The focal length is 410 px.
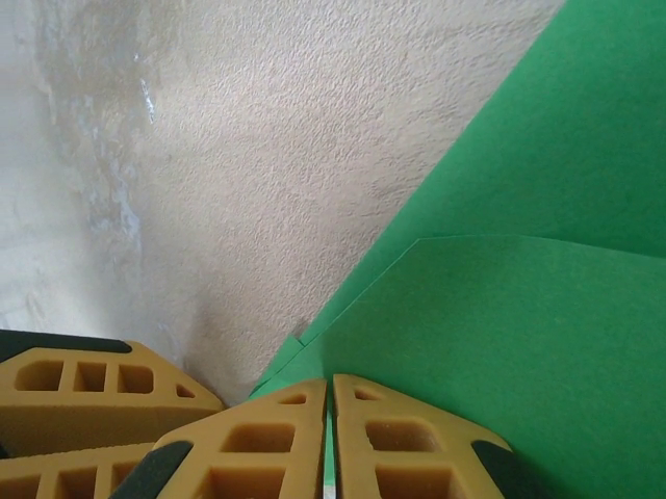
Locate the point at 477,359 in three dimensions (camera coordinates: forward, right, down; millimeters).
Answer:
(65, 23, 18)

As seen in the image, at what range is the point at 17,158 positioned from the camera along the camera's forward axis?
197mm

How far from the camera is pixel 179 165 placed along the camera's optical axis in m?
0.114

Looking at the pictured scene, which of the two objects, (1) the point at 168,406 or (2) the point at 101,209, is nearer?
(1) the point at 168,406

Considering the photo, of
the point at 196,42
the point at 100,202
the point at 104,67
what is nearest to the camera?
the point at 196,42

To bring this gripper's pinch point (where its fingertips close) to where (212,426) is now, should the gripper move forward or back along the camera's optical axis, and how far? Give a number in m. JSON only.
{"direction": "back", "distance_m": 0.025}

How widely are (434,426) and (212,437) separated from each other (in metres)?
0.037

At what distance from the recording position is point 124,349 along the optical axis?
0.420ft

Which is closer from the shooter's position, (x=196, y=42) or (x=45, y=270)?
(x=196, y=42)

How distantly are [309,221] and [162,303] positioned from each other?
0.076 metres

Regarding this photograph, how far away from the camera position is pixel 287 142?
0.087 m

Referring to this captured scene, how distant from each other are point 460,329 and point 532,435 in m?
0.018

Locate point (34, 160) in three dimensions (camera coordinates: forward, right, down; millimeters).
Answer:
(182, -133, -39)

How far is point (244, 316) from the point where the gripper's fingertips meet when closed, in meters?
0.033

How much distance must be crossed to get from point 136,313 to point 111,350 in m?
0.029

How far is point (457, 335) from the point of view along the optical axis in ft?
0.219

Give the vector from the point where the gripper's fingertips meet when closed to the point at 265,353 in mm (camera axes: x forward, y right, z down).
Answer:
(15, -18, -6)

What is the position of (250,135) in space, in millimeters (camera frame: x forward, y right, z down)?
(94, -18, -25)

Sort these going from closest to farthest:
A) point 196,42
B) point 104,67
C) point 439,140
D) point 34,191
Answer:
point 439,140, point 196,42, point 104,67, point 34,191

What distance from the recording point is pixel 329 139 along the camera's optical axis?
0.080 m

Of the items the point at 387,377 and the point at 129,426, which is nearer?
the point at 387,377

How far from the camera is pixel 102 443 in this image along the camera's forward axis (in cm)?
11.4

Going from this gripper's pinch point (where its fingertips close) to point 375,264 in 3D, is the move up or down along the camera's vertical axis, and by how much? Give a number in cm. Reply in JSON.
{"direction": "up", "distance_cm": 3.1}

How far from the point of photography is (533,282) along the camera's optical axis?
0.057 m

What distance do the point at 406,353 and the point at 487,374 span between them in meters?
0.015

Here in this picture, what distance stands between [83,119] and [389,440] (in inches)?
5.69

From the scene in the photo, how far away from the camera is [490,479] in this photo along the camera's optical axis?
0.055 meters
